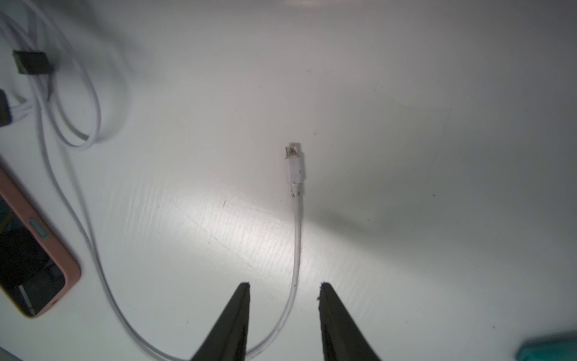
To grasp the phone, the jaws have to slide left.
